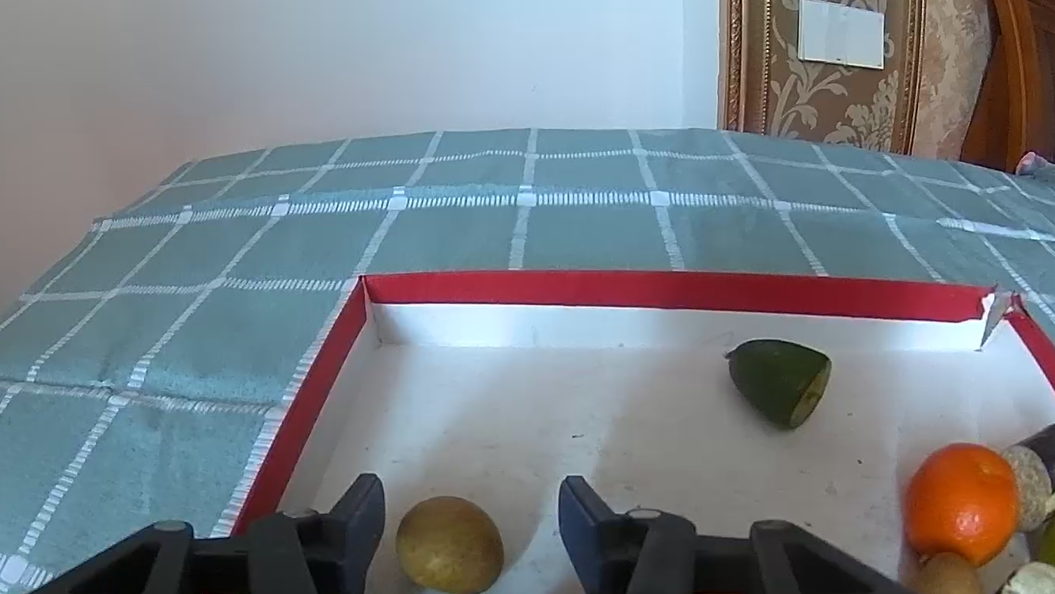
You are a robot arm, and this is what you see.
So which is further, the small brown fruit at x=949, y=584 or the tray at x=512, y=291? tray
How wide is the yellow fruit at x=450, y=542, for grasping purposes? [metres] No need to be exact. 0.03
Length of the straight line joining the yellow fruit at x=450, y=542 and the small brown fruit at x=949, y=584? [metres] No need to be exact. 0.14
